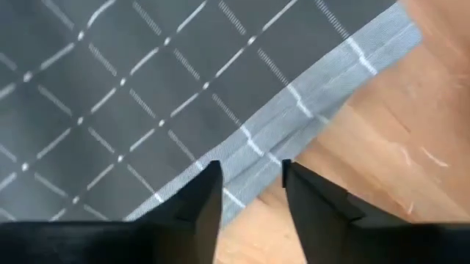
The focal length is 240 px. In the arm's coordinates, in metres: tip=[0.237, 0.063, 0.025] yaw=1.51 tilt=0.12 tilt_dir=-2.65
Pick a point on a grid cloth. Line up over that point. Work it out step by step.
Grid cloth: at (154, 87)
Spot straight below the gripper: (255, 148)
Gap right in the image ≈ -0.058 m
Gap up in the image ≈ 0.036 m
Image right, in the arm's axes = (cos(yaw), sin(yaw)) = (cos(1.51), sin(1.51)) = (0.061, 0.998)
Image up, in the arm's axes = (-sin(yaw), cos(yaw)) = (-0.998, 0.061)
Move = gap right * image right + gap up * image up = -0.058 * (0.061, 0.998) + 0.036 * (-0.998, 0.061) = (-0.039, -0.056) m
Target = tip + move = (0.237, 0.063) + (-0.039, -0.056) = (0.198, 0.007) m
Distance to move = sqrt((-0.039)^2 + (-0.056)^2) = 0.068 m
Lined up already (within 0.02 m)? 0.068 >= 0.02, so no
